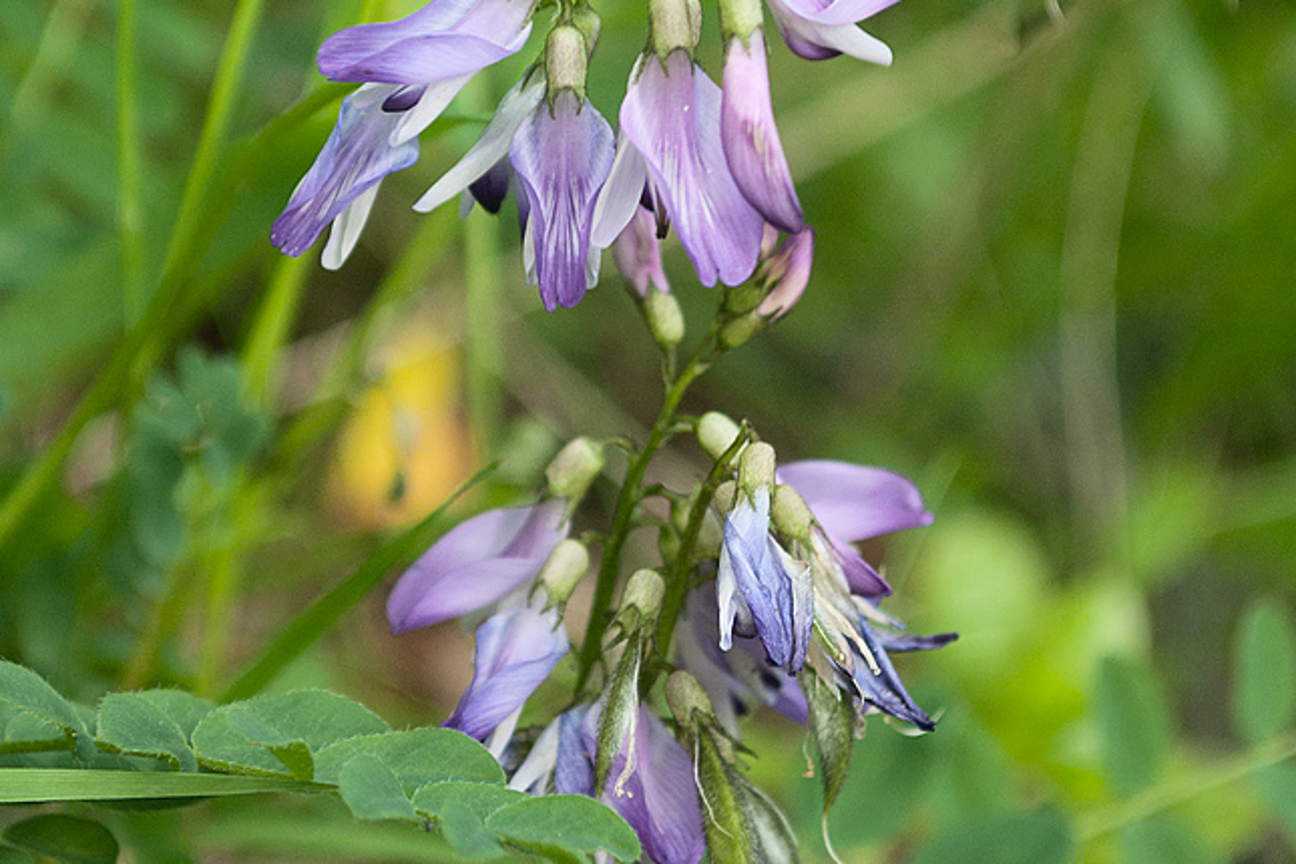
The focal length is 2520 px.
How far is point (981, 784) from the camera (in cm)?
23.4
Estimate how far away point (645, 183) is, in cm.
16.2
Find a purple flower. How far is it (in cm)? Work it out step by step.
Location: (561, 193)
Edge pixels: (555, 308), (565, 89)
Size in pixels = sqrt((565 - 555)**2 + (308 - 89)**2) = 219 px
Physical size ~ 1.4 cm
Depth = focal length * physical size / size in pixels = 2520 * 1.4 / 219 = 16.1 cm
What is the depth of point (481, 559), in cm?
17.2
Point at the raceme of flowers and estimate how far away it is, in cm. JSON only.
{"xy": [662, 109], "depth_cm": 15.9}
